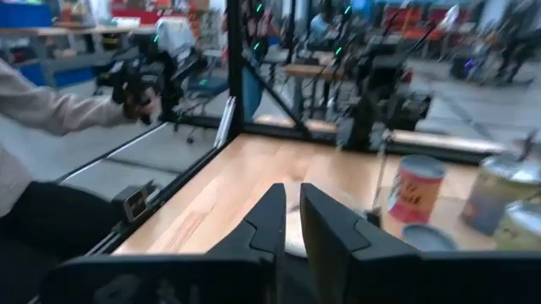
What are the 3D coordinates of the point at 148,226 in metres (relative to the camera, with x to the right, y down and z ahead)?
(-0.205, 0.128, 0.463)

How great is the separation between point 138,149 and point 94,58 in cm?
108.6

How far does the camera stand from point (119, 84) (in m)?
0.702

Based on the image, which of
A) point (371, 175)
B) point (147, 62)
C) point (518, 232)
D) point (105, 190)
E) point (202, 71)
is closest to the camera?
point (518, 232)

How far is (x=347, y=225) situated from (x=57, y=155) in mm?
2892

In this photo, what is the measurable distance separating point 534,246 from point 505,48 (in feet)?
18.124

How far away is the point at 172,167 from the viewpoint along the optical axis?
2192 mm

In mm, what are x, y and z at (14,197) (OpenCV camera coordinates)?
(-579, 104, 617)

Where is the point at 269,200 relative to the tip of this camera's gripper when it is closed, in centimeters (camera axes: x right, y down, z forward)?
(-1.1, -0.3, -2.4)

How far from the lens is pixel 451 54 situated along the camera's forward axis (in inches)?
177.99

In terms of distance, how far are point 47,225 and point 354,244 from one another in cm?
77.2

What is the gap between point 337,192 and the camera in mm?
567

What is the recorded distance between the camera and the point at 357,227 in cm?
6.8

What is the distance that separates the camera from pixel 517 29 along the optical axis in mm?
4110

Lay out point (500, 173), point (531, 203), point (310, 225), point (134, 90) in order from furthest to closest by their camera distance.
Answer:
point (134, 90) > point (500, 173) > point (531, 203) > point (310, 225)

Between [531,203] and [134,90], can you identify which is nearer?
[531,203]

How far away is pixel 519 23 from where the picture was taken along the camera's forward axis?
4079mm

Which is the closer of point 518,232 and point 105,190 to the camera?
point 518,232

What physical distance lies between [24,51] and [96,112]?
216.0 centimetres

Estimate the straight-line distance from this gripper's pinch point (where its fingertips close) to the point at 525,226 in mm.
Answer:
297

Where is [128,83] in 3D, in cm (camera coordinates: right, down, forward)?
(-36.5, -17.8, 70.8)

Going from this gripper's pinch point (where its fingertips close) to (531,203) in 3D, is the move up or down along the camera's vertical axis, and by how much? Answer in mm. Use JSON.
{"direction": "down", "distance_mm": 40}

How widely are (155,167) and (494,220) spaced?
2.183 metres

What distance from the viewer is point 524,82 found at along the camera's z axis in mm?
4539

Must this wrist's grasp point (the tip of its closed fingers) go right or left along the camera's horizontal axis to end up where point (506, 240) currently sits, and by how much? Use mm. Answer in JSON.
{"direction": "right", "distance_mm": 240}

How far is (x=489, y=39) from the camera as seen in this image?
426.5 centimetres

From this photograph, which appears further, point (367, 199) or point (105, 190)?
point (105, 190)
